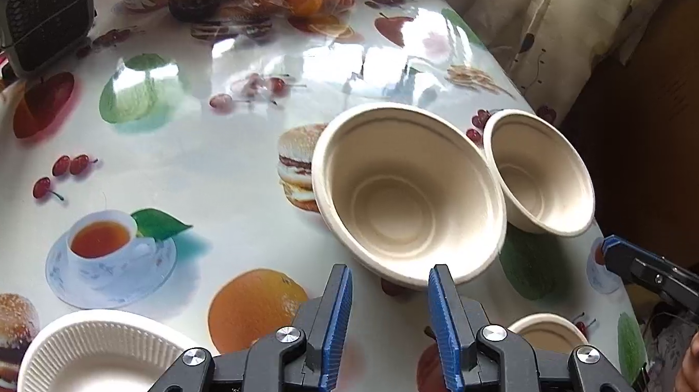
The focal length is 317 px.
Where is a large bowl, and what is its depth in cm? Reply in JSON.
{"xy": [410, 199], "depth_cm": 23.9}
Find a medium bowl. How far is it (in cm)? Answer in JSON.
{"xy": [541, 172], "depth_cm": 30.0}
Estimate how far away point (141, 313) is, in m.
0.134
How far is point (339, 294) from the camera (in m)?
0.100
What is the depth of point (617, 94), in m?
0.735
